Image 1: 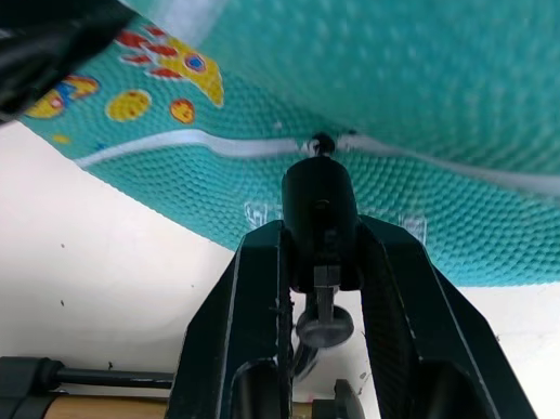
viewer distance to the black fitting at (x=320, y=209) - 9 centimeters
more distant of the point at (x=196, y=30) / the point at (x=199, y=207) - the point at (x=199, y=207)
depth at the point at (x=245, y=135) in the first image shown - 12 centimeters
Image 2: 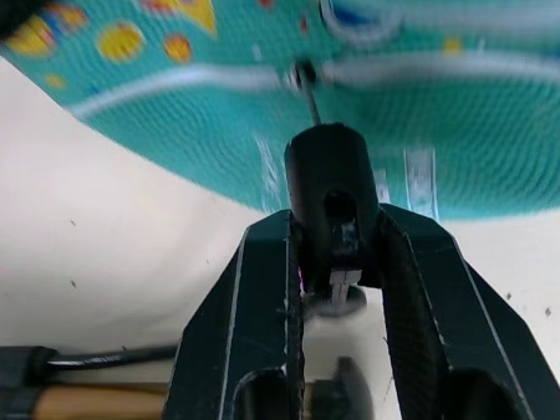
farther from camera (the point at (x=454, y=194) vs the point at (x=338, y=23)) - the point at (x=454, y=194)
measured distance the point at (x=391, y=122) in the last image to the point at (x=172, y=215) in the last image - 14 centimeters
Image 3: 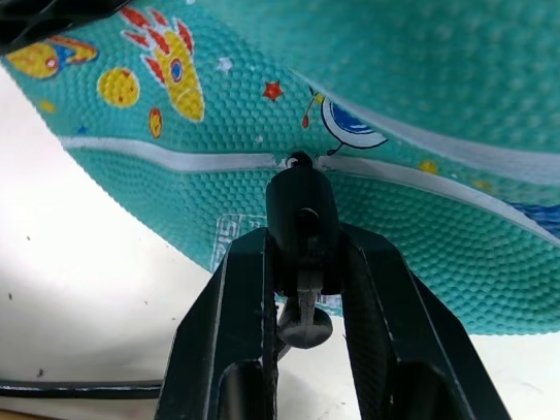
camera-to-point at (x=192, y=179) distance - 12 centimeters
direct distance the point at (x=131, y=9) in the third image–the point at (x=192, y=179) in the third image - 5 centimeters
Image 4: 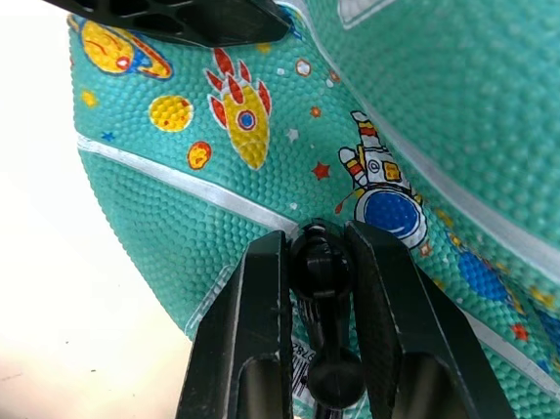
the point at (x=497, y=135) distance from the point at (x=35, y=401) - 18 centimeters
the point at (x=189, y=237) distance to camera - 11 centimeters
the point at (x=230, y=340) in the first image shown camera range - 6 centimeters
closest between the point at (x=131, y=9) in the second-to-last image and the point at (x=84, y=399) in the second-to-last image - the point at (x=131, y=9) in the second-to-last image
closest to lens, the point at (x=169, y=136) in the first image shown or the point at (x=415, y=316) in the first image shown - the point at (x=415, y=316) in the first image shown
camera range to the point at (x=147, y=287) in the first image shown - 22 centimeters
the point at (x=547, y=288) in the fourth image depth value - 6 centimeters
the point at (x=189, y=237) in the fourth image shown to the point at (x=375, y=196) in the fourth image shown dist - 5 centimeters
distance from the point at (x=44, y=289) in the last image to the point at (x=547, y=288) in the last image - 18 centimeters
